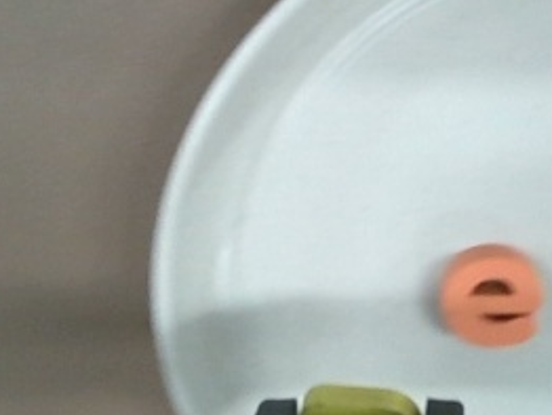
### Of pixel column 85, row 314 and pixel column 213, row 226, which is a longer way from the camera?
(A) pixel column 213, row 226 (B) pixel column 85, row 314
(B) pixel column 85, row 314

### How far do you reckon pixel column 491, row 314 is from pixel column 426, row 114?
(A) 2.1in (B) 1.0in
(A) 2.1in

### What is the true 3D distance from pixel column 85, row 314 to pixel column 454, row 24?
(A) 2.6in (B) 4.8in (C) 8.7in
(B) 4.8in

